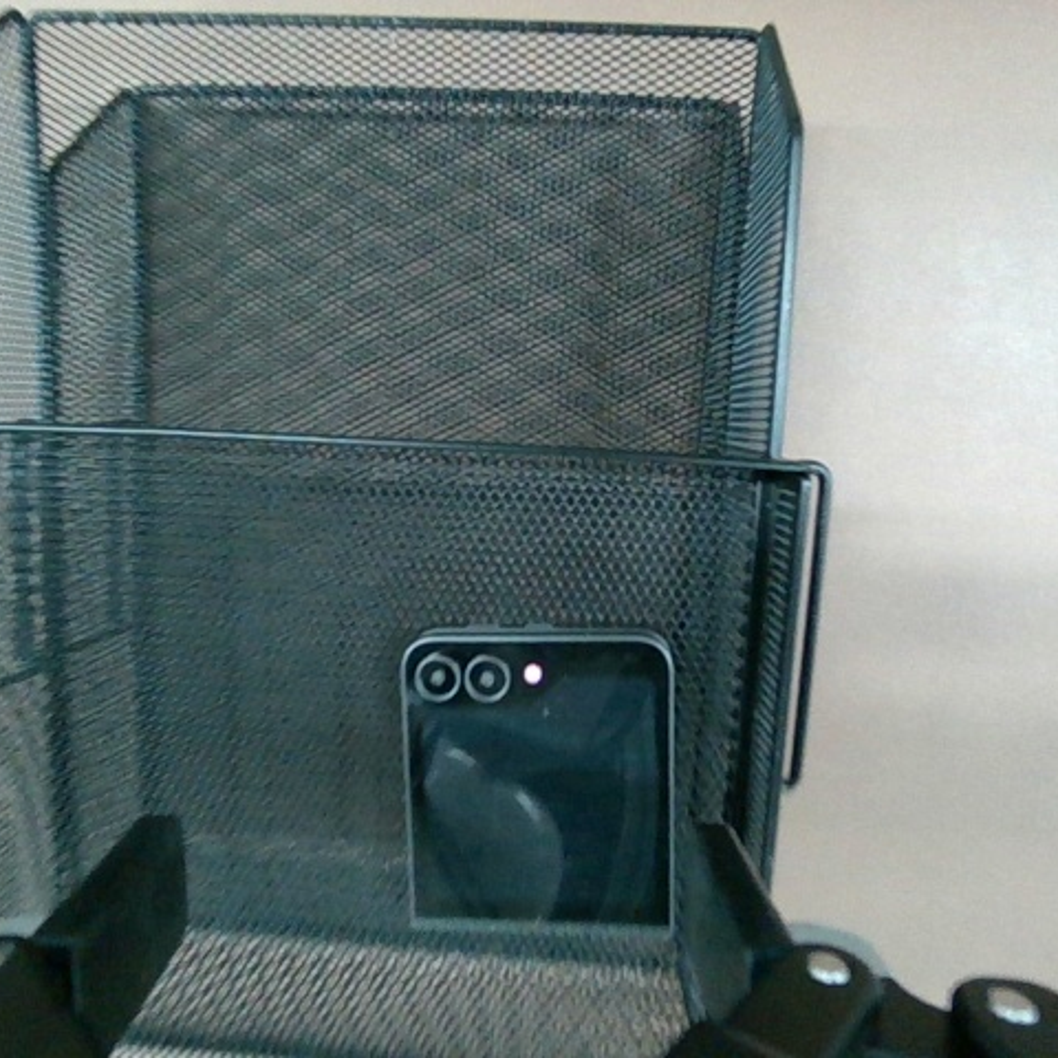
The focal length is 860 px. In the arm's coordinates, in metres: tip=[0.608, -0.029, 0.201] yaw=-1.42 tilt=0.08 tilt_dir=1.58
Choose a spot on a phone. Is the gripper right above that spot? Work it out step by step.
Phone: pixel (541, 728)
Going straight down, the gripper lands at: (474, 733)
Offset right in the image ≈ 0.017 m
Offset up in the image ≈ 0.001 m
Image right, in the arm's axes = (cos(yaw), sin(yaw)) = (cos(-1.42), sin(-1.42)) = (0.150, -0.989)
Image up, in the arm's axes = (-sin(yaw), cos(yaw)) = (0.989, 0.150)
Move = offset right × image right + offset up × image up = 0.017 × (0.150, -0.989) + 0.001 × (0.989, 0.150) = (0.004, -0.017) m
Target = tip + move = (0.608, -0.029) + (0.004, -0.017) = (0.612, -0.046) m
Distance to move = √(0.004² + (-0.017)²) = 0.017 m
Lined up (within 0.02 m)? 0.017 < 0.02, so yes
